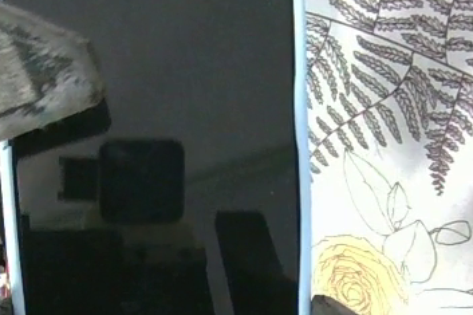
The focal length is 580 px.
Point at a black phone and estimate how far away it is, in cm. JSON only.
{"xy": [156, 189], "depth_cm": 13.9}
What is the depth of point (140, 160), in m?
0.14
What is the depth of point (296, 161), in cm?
13.8
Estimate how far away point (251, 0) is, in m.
0.13
